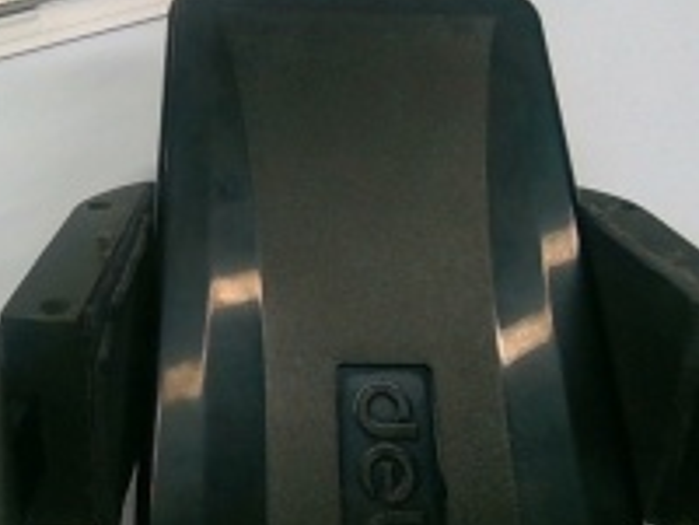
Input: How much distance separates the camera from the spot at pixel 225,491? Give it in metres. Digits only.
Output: 0.072
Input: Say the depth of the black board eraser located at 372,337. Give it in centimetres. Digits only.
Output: 8.1
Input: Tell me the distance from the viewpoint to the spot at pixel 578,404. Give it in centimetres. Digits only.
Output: 8.1
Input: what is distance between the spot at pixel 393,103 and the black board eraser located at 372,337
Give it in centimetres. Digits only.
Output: 3.0
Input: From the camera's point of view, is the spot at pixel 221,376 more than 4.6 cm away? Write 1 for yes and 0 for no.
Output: 1
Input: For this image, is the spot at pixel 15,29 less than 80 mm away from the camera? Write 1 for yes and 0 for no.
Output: 0
